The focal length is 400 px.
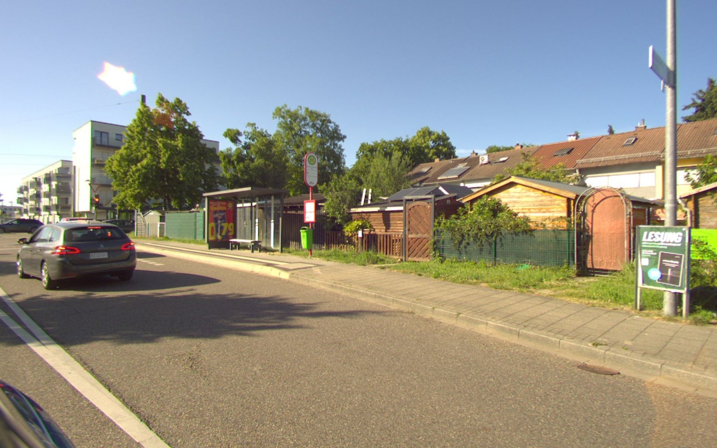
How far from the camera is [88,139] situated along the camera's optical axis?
200 ft

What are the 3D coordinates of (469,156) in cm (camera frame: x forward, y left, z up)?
(4185, -1160, 682)

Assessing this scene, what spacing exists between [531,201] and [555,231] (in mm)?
1482

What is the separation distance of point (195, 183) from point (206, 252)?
16.2m

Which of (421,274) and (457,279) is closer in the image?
(457,279)

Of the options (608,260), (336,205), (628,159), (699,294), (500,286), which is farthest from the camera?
(628,159)

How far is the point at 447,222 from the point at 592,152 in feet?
78.5

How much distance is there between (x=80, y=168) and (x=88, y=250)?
6846 cm

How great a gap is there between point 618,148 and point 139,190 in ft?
114

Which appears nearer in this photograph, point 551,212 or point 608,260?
point 608,260

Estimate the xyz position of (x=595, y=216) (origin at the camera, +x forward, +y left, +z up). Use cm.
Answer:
(954, -560, 16)

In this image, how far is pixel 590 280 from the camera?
8.84m

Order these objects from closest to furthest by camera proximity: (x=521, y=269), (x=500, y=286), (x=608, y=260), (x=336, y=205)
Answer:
(x=500, y=286) → (x=608, y=260) → (x=521, y=269) → (x=336, y=205)

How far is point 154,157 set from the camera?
32528mm

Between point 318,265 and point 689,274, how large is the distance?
838 cm

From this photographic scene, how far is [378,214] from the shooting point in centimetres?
1446

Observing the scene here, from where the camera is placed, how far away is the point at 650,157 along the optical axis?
25.4 m

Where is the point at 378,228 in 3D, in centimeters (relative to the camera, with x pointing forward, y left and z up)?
(1446, -72, -15)

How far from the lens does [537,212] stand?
36.1 ft

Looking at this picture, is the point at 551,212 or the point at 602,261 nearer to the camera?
the point at 602,261

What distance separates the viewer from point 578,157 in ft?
99.3

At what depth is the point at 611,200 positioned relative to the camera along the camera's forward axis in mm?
9287

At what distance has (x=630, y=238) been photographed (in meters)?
9.07
